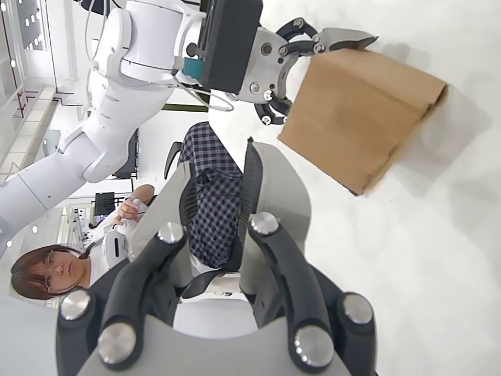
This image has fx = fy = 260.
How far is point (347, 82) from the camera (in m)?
0.168
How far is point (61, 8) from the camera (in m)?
5.374
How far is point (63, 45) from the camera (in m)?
5.740
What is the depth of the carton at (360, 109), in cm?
17.3
